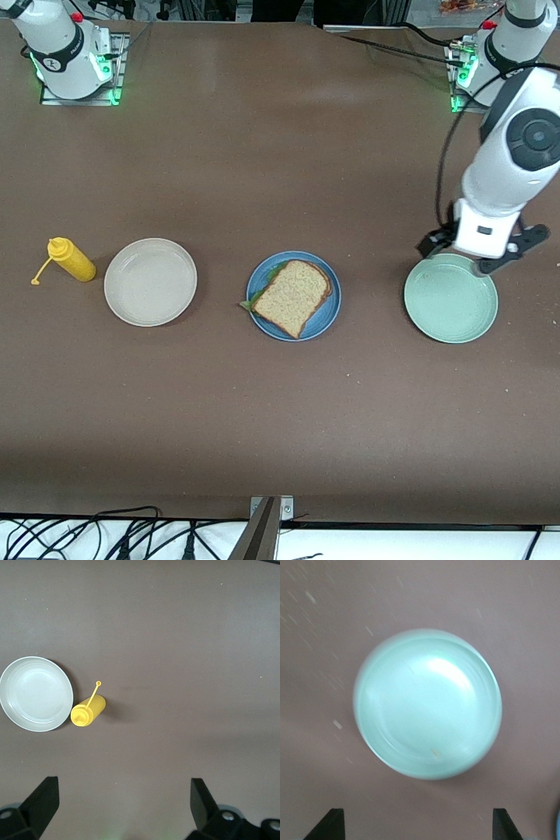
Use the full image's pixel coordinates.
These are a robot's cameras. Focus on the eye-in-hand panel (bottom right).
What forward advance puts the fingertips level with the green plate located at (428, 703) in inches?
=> 8.1
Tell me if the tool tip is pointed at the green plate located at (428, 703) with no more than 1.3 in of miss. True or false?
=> False.
